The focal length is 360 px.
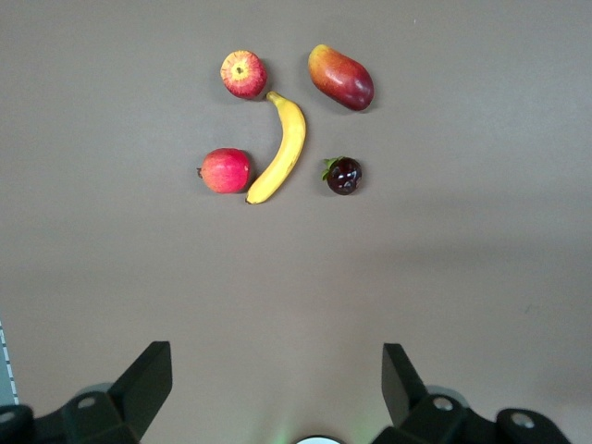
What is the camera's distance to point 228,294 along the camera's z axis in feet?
2.241

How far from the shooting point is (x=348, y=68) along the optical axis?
538mm

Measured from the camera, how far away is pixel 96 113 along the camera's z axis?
0.643 m

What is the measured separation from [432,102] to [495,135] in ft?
0.384

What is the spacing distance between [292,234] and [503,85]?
42.4cm

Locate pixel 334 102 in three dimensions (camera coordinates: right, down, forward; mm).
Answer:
(60, -208, 602)

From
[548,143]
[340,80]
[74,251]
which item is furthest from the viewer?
[74,251]

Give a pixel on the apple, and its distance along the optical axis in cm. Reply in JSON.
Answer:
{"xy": [243, 74], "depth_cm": 54.7}

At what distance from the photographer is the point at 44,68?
0.637 meters

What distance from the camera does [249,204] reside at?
2.127ft

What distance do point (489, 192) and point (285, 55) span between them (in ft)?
1.358

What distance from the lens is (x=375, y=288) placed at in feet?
2.143

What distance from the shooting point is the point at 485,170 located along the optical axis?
0.597 metres

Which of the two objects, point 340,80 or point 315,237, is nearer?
point 340,80

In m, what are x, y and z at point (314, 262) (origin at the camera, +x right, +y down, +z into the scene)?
(0.029, 0.066, 0.655)

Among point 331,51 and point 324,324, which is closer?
point 331,51

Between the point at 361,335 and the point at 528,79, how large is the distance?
1.693ft

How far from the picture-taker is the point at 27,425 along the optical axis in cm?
9.7
